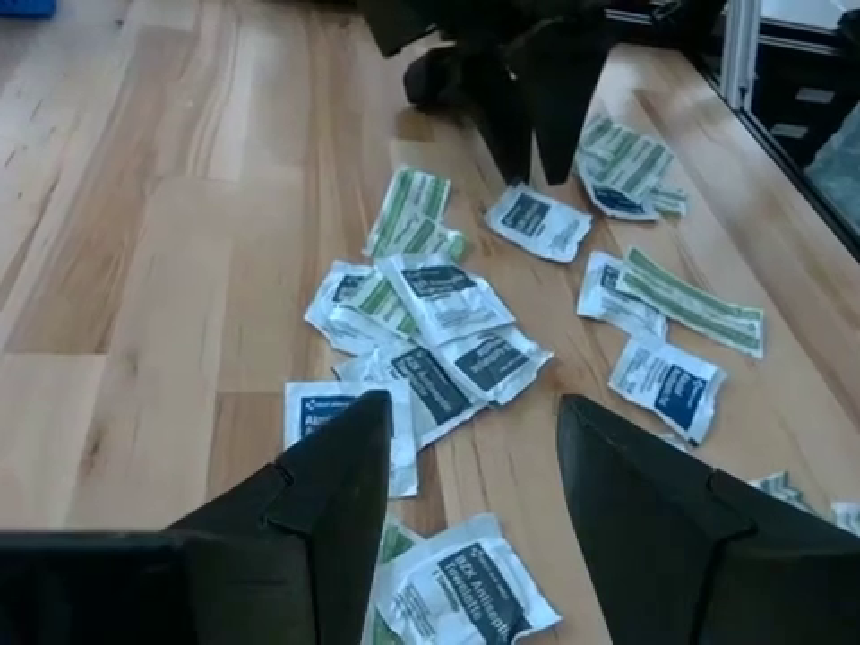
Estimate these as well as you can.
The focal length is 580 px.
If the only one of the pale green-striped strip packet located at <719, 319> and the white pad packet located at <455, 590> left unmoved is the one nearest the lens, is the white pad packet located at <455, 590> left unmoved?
Yes
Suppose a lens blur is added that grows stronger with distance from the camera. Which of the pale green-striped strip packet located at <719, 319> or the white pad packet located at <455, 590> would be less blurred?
The white pad packet
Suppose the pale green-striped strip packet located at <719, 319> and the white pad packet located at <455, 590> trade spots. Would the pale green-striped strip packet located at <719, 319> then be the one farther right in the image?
No
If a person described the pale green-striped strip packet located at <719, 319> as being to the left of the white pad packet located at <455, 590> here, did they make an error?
Yes
